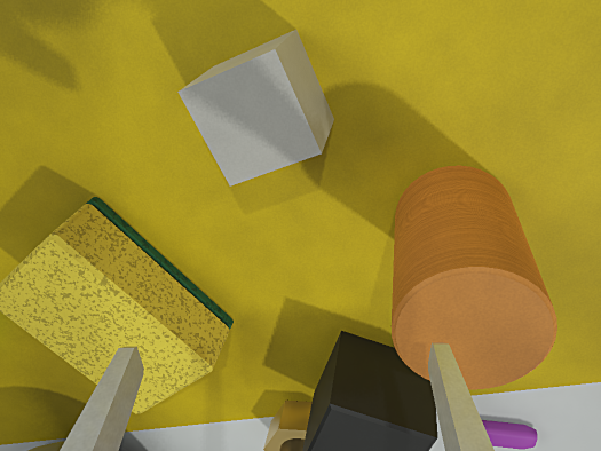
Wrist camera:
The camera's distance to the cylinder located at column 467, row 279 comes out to 14 centimeters.
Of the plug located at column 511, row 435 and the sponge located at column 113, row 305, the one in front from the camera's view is the sponge.
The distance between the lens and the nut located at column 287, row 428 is 28 centimeters.
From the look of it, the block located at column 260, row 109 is 17 centimeters from the camera.
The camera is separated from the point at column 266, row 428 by 31 centimeters.
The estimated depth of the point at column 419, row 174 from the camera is 21 centimeters.
